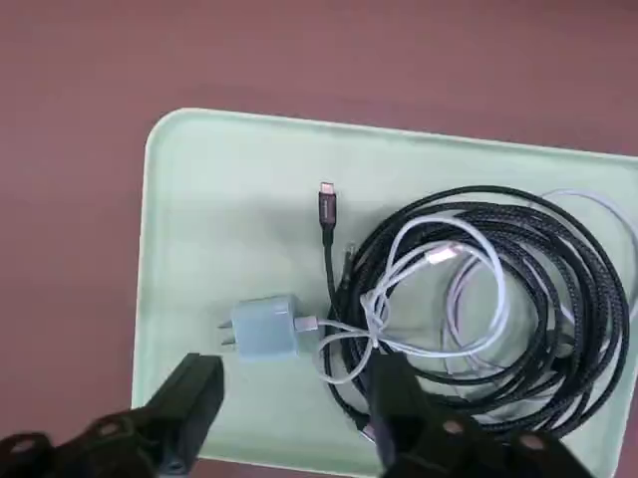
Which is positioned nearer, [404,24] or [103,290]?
[404,24]

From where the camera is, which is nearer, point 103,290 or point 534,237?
point 534,237

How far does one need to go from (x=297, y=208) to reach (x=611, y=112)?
9.33 inches

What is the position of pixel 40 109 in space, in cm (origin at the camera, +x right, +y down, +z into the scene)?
(-21.0, -10.0, 28.5)

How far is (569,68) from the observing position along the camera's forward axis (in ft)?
0.90

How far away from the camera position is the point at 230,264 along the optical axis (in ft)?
0.96

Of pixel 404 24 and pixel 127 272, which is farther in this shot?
pixel 127 272

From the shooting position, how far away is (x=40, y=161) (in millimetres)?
289

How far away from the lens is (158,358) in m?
0.30

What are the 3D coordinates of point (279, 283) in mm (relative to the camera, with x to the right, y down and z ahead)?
(-32, 31, 295)

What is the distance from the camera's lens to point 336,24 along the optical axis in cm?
27.4

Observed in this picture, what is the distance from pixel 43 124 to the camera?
0.29m

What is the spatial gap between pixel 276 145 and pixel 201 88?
0.226 feet

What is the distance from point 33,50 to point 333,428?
36.5 centimetres

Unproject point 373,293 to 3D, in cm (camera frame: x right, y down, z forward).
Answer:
(3.6, 3.6, 27.4)

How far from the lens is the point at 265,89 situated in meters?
0.28

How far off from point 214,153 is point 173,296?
11.4cm

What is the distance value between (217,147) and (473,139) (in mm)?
185

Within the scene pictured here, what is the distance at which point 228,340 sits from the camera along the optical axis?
0.987ft

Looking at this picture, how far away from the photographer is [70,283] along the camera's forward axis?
0.981 feet

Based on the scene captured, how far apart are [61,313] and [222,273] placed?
134 mm
